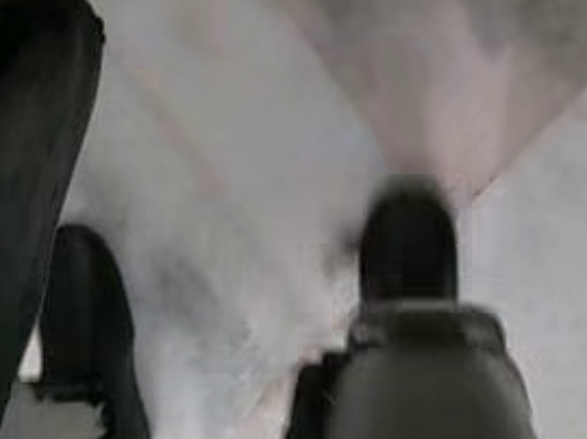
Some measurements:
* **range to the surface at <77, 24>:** 10 cm.
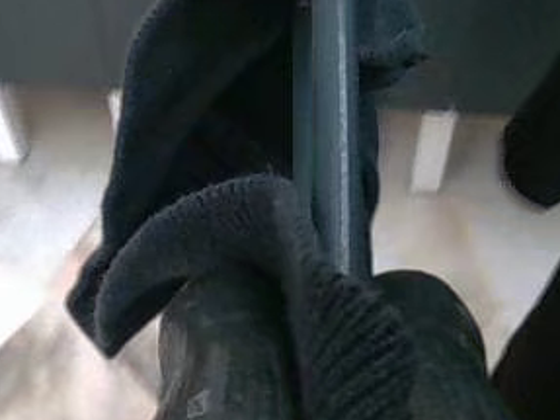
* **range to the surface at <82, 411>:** 84 cm.
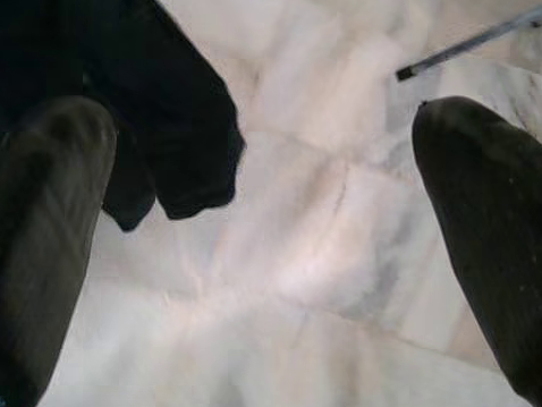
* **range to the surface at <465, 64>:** 90 cm.
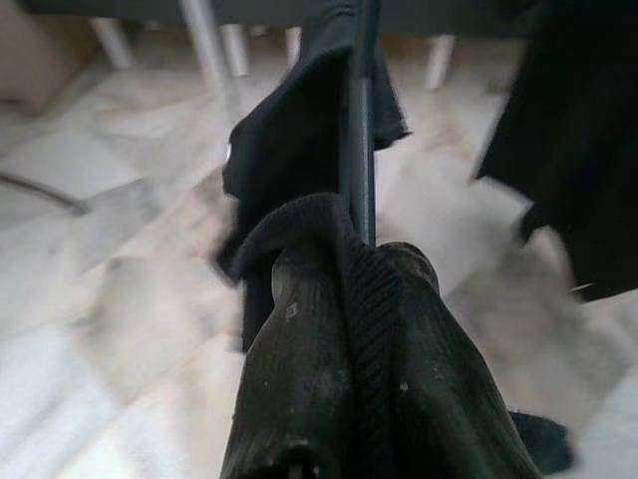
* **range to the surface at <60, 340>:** 76 cm.
